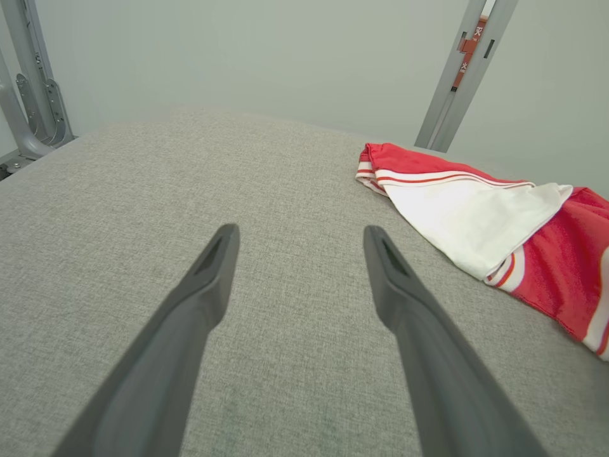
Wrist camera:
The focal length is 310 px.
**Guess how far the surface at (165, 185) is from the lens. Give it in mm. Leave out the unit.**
276

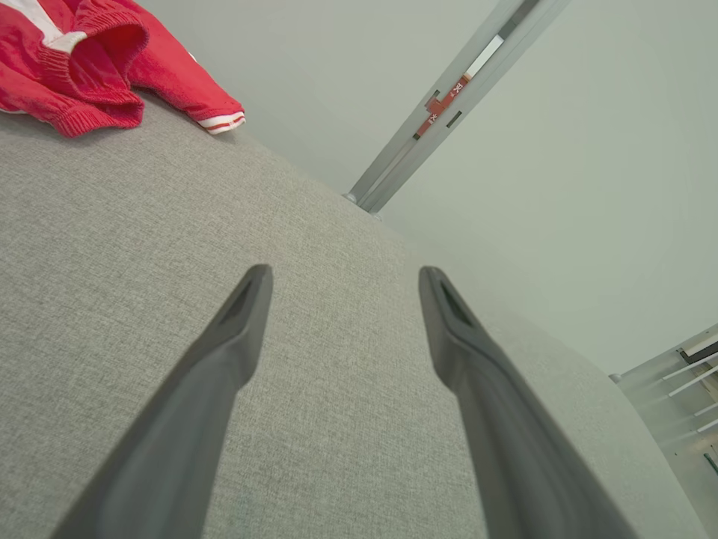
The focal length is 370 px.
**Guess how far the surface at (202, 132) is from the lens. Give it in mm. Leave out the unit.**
342

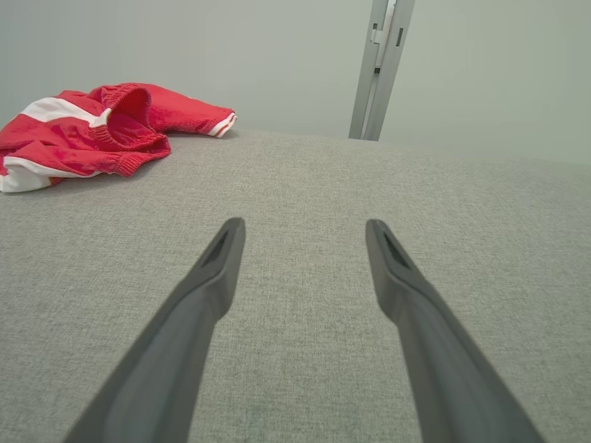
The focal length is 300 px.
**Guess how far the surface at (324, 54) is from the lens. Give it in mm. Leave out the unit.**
656

